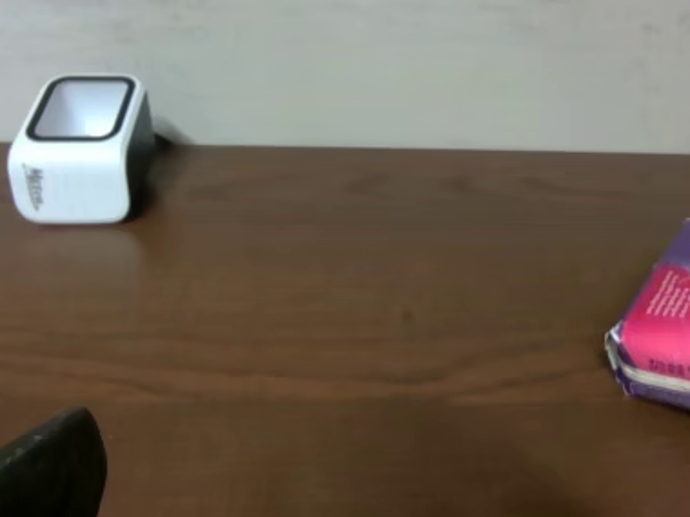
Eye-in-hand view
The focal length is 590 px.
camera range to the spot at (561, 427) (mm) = 306
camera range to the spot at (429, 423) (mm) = 310
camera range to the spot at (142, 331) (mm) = 375
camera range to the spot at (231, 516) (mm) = 269
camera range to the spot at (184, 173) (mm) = 563
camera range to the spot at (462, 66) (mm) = 558
